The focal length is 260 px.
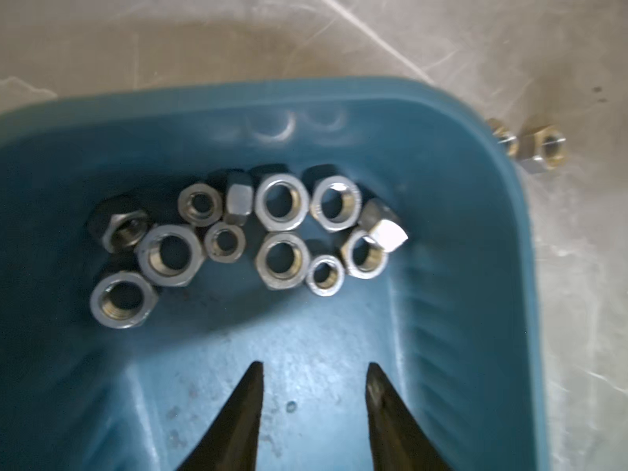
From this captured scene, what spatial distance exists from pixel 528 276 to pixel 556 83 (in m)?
0.16

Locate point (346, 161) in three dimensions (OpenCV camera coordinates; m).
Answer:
(0.015, -0.032, 0.119)

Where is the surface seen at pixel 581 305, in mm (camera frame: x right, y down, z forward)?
(191, 47, 192)

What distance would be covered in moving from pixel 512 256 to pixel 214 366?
12.9cm

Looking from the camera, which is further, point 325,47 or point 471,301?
point 325,47

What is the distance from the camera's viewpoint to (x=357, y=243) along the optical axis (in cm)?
13.2

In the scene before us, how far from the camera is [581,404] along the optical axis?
201mm

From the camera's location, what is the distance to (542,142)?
0.16 metres

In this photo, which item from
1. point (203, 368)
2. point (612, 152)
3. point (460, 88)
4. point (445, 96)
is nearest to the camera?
point (445, 96)

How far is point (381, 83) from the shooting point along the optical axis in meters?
0.07

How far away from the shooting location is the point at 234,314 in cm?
12.5

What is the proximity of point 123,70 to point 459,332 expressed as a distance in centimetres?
17.8

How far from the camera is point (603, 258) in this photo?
0.636 feet

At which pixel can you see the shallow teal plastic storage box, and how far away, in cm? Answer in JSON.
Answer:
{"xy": [462, 285], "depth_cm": 11.0}

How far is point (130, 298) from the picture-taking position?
107mm

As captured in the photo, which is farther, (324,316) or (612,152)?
(612,152)

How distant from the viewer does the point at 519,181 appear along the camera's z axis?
0.08 metres

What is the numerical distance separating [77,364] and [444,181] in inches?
5.73
